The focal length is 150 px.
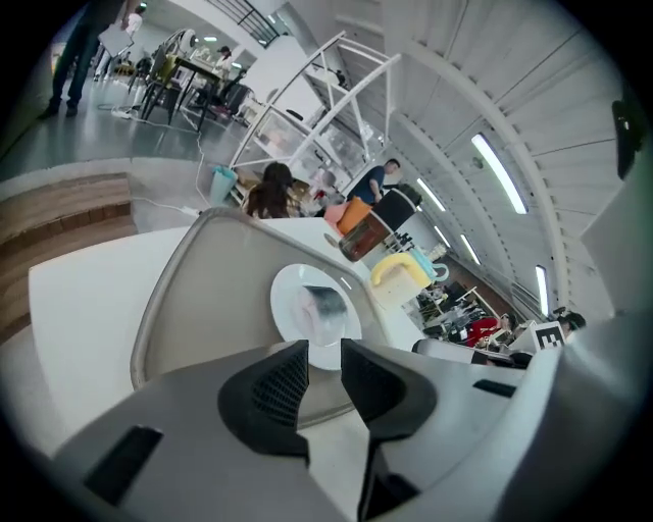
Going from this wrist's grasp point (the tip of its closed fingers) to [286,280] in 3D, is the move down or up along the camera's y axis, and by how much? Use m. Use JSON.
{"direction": "up", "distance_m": 0.029}

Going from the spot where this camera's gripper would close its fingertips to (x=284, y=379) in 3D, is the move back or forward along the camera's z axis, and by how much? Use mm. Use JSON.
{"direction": "back", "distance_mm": 38}

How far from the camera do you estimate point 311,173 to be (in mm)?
1489

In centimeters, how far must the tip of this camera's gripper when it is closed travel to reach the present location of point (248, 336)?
7.9

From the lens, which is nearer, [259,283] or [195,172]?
[259,283]

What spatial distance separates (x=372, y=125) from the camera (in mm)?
1659

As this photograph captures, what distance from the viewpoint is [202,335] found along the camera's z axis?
9.0cm

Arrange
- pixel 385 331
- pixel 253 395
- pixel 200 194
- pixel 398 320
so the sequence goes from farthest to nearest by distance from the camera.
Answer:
1. pixel 200 194
2. pixel 398 320
3. pixel 385 331
4. pixel 253 395

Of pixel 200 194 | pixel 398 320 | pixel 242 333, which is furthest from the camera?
pixel 200 194

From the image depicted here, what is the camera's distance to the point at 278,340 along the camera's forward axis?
0.440 ft

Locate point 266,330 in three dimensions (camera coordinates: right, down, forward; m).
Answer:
(-0.059, 0.067, 0.132)

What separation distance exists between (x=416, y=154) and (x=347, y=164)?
7.639ft

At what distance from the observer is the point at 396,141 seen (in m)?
2.952

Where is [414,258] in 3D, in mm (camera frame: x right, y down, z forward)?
(204, -6, 337)

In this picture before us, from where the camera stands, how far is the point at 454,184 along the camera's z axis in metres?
2.514

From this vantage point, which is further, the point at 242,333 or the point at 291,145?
the point at 291,145

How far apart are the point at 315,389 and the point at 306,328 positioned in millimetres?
63

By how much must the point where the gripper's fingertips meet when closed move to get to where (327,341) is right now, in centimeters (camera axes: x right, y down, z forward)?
(-1.0, 4.1, 5.8)

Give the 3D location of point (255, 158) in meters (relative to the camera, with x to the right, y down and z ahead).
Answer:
(-0.705, -0.990, 1.240)

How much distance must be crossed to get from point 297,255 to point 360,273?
209 millimetres

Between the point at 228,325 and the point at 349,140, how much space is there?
2215mm

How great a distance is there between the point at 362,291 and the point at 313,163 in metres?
1.460

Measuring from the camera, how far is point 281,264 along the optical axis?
0.212 m

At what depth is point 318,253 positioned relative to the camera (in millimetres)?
310

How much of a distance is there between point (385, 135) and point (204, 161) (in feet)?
7.614

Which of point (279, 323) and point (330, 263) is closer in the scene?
point (279, 323)

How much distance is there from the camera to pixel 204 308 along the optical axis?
0.104 meters
